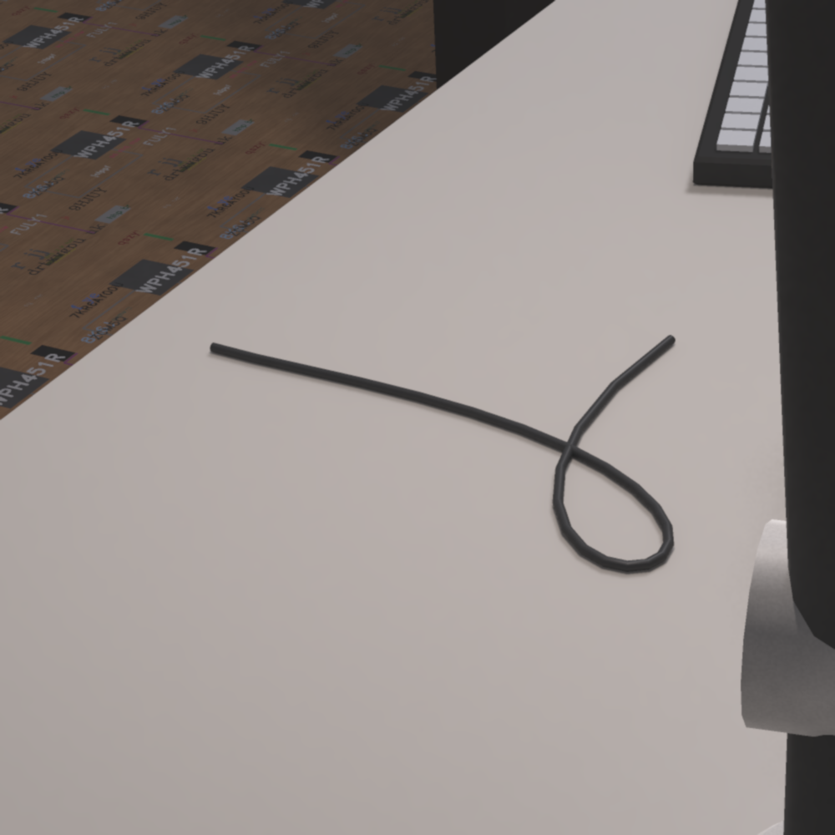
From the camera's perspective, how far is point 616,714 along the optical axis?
833 millimetres

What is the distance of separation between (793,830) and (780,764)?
120 millimetres

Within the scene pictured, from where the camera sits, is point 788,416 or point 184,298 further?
point 184,298

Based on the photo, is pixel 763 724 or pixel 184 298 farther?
pixel 184 298

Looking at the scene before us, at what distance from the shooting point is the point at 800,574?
63.3cm

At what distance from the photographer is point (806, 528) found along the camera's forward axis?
615 millimetres

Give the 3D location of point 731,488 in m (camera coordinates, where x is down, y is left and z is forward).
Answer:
(0.026, -0.113, 0.950)

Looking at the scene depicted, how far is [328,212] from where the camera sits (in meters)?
1.168

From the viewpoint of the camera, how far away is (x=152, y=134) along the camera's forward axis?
12.006 ft

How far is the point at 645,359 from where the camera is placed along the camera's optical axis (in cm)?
102.9

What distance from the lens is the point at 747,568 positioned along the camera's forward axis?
0.903 meters

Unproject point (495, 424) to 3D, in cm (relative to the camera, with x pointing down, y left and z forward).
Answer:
(0.3, -3.0, 99.4)

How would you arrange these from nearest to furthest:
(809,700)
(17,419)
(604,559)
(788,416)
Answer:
(788,416), (809,700), (604,559), (17,419)

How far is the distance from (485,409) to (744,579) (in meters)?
0.151

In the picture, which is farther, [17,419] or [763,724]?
[17,419]

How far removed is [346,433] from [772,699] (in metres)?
0.368

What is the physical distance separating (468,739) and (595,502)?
0.148 m

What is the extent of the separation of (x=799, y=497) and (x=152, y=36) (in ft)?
11.363

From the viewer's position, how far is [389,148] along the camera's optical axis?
1.227 metres

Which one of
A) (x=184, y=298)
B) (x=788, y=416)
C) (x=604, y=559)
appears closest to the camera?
(x=788, y=416)

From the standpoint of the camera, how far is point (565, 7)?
137.7 centimetres

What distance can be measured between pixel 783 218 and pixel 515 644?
13.60 inches

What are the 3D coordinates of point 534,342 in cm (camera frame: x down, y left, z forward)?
(-3.0, -4.7, 105.3)
